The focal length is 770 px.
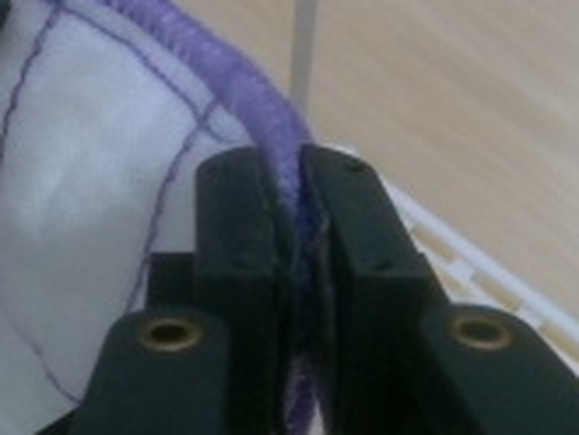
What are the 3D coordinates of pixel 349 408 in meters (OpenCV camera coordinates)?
(0.006, 0.019, 0.079)

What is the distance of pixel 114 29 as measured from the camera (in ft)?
0.379

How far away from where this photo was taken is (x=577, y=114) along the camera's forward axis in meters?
0.408

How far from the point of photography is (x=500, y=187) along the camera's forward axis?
1.221 feet

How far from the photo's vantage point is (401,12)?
1.460 feet

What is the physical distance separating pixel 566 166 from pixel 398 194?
92 millimetres

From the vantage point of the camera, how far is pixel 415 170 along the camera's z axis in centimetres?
37.4

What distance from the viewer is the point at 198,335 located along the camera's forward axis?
67 mm

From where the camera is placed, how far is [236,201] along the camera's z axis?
0.288ft

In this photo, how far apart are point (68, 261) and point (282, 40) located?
0.315 m

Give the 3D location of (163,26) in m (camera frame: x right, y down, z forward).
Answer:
(-0.019, -0.029, 0.113)

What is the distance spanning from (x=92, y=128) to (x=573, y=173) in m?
0.314

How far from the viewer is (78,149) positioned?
117 millimetres

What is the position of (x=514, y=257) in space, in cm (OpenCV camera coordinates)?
(9.7, 1.7, 34.9)

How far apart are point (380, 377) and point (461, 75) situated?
0.361 metres

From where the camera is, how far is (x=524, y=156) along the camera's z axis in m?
0.386

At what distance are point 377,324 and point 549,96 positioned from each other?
368 mm
